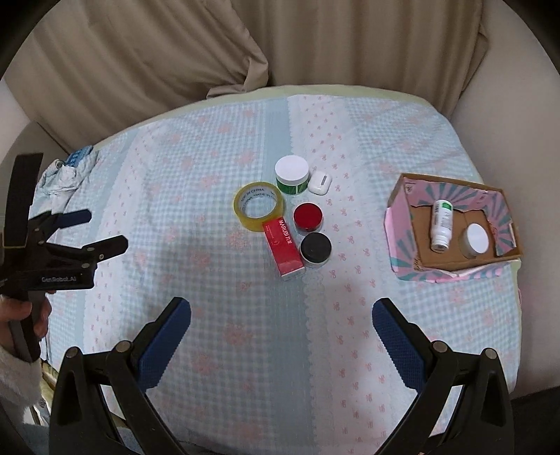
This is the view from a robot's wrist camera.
Hey, which is nearer the camera, the surface at 258,68 or the surface at 337,374?

The surface at 337,374

Could you figure out which of the surface at 355,70 and the surface at 267,415 is farther away?

The surface at 355,70

Camera distance of the surface at 253,156?

50.0 cm

distance from camera to the surface at 222,291?

37.8 cm

How far off is the surface at 244,64 from whoever took this picture?

57.0 cm

Q: distance between the surface at 222,291 and the surface at 267,415?

24.6 cm

